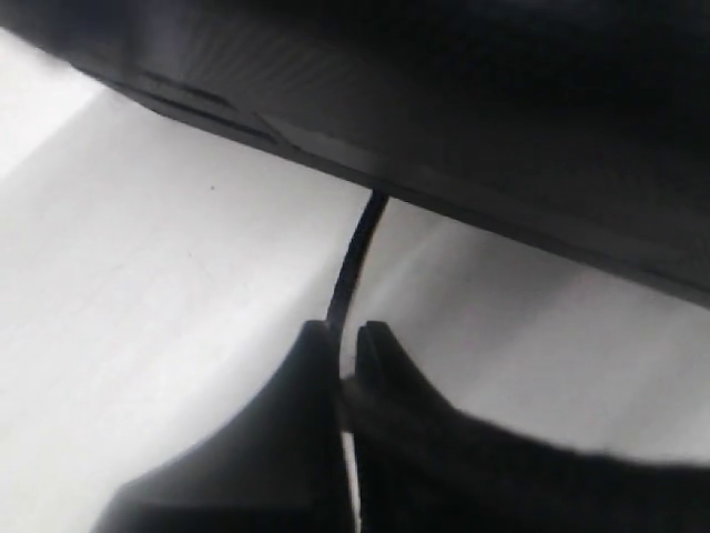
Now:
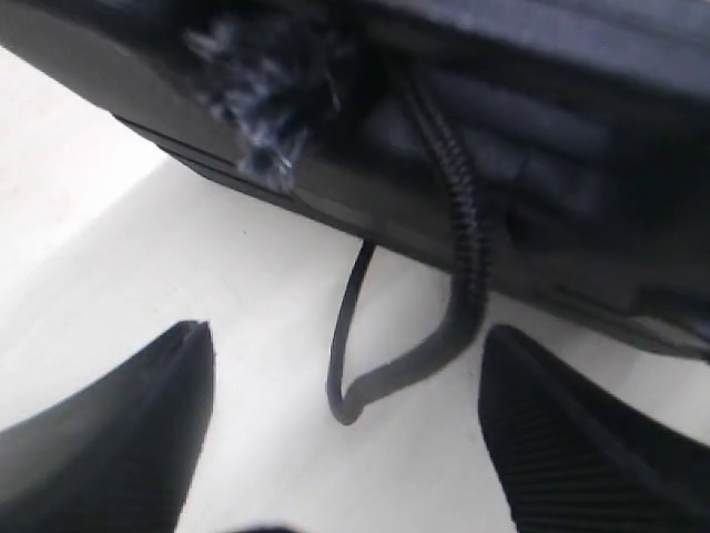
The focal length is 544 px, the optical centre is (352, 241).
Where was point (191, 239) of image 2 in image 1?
[141, 199]
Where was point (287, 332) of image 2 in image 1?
[276, 317]
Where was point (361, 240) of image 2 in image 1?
[366, 191]
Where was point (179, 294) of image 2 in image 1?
[130, 273]
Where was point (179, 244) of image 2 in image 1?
[126, 207]
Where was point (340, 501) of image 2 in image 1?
out of view
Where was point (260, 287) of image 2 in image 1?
[236, 259]
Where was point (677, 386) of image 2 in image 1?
out of view
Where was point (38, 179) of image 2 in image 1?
out of view
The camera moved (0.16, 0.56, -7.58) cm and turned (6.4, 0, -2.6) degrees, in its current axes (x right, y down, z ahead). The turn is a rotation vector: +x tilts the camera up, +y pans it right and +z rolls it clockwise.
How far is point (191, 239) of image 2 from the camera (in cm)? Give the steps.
In image 1: (141, 199)
Lens distortion: small
With the camera's turn undone = (141, 199) rotated by (-6.4, 0, 2.6) degrees = (142, 250)
Shift in x = 142 - 191 = -49 px
Pixels from centre = 142 - 352 = -210 px
Depth = (focal length * move right - pixels from centre * move ahead) / shift = (544 * 0.16 - (-210) * (-7.58)) / (-49) = (87.04 - 1591.8) / (-49) = -1504.76 / (-49) = 30.7 cm
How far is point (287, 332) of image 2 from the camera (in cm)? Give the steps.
In image 1: (276, 317)
Lens distortion: small
With the camera's turn undone = (276, 317) rotated by (-6.4, 0, 2.6) degrees = (269, 377)
Shift in y = 377 - 332 = 45 px
Pixels from centre = 377 - 241 = 136 px
Depth = (focal length * move down - pixels from centre * move ahead) / shift = (544 * 0.56 - 136 * (-7.58)) / 45 = (304.64 - (-1030.88)) / 45 = 1335.52 / 45 = 29.7 cm
